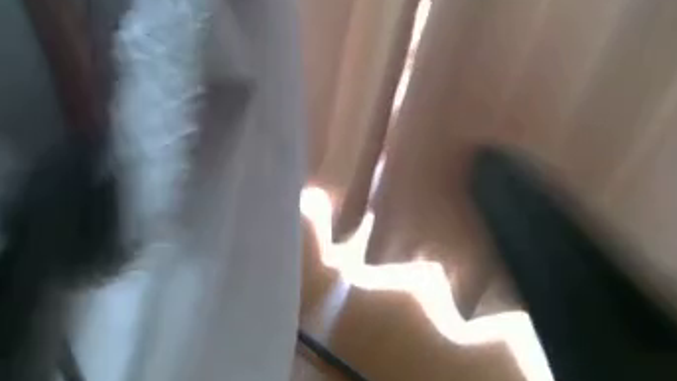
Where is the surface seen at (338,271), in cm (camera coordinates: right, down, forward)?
(-0.6, 14.2, 115.0)

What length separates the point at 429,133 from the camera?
937 mm

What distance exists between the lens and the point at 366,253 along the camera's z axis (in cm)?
116.2

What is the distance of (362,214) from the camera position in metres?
1.142

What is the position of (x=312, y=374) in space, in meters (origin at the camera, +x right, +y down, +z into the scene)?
(-0.047, 0.297, 1.050)

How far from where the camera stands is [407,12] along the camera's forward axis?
31.36 inches

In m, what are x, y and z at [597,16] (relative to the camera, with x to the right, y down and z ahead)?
(0.259, -0.179, 0.699)

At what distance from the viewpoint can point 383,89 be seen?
2.994 feet

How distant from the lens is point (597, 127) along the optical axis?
0.804m

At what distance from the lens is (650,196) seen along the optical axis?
0.857 m

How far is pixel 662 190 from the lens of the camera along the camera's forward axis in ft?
2.769

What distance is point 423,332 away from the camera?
1.099 m

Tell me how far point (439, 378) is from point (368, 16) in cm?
58.3
